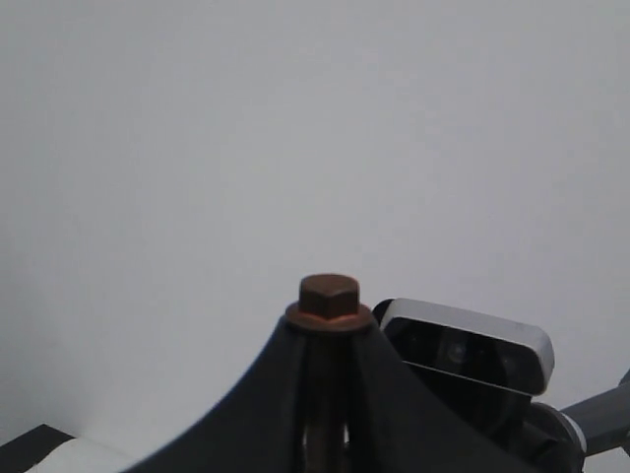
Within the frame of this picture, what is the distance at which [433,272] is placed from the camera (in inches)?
21.64

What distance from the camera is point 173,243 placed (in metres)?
0.603

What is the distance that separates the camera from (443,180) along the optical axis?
53.2 centimetres

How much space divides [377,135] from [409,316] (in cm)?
34.7

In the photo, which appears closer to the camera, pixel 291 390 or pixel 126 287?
pixel 291 390

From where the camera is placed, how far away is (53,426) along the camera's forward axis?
680 mm

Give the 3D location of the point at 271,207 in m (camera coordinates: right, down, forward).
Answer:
(-0.053, -0.010, 0.572)

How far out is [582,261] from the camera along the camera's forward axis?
519mm

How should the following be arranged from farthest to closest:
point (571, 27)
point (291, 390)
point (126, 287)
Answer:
point (126, 287), point (571, 27), point (291, 390)

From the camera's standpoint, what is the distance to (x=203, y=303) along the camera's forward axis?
61.1 centimetres

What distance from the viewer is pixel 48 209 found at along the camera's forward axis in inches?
24.41

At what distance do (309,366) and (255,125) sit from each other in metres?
0.478

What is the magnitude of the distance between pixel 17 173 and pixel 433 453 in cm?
68.0

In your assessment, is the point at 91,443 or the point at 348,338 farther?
the point at 91,443

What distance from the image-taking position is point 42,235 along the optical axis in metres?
0.628

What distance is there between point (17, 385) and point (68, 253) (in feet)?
0.705

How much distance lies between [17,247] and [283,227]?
35.6cm

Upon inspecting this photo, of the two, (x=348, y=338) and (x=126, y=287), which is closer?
(x=348, y=338)

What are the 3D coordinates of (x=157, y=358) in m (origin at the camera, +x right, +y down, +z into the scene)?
(-0.207, 0.186, 0.637)

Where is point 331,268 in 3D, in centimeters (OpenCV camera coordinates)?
(1.8, 6.3, 57.1)

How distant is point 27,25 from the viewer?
578 millimetres

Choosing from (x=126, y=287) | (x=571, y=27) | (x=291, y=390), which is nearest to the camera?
(x=291, y=390)

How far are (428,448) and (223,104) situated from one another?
1.748ft
